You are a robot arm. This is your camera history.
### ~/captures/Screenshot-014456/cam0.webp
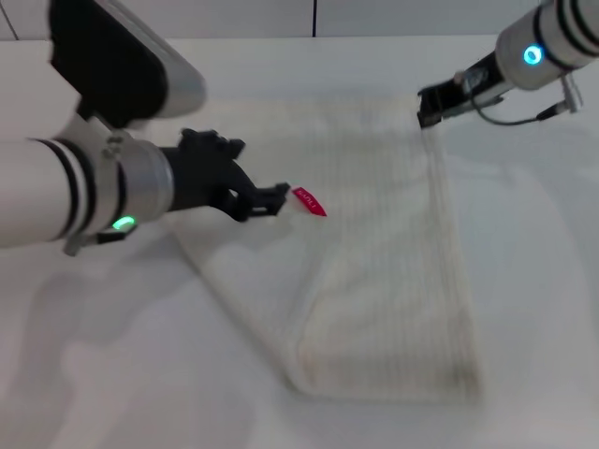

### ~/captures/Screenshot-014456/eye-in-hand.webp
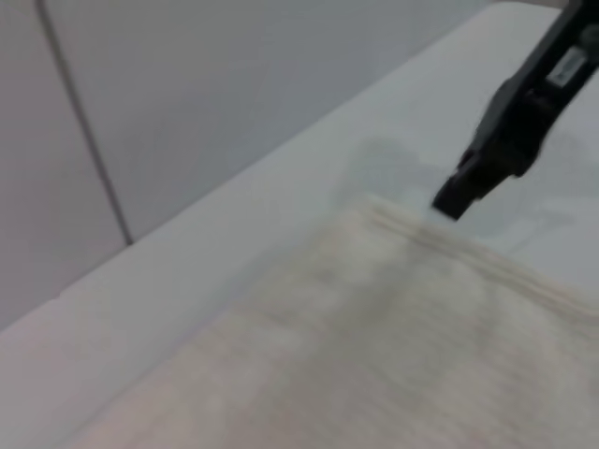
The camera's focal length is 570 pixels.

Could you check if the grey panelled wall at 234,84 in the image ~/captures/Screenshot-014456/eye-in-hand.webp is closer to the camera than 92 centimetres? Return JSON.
{"estimate": true}

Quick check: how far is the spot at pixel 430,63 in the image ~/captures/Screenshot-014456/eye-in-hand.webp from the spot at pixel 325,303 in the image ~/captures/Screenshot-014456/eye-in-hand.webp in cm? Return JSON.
{"estimate_cm": 36.3}

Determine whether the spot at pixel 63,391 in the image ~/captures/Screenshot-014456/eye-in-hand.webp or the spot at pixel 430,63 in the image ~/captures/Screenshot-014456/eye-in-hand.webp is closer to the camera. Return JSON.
{"estimate": "spot at pixel 63,391 in the image ~/captures/Screenshot-014456/eye-in-hand.webp"}

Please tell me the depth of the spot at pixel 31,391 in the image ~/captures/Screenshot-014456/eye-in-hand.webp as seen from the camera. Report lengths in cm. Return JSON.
{"estimate_cm": 35.9}

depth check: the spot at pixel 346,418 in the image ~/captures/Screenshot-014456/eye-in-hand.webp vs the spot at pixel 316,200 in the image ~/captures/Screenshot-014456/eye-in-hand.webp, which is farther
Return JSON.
{"estimate": "spot at pixel 316,200 in the image ~/captures/Screenshot-014456/eye-in-hand.webp"}

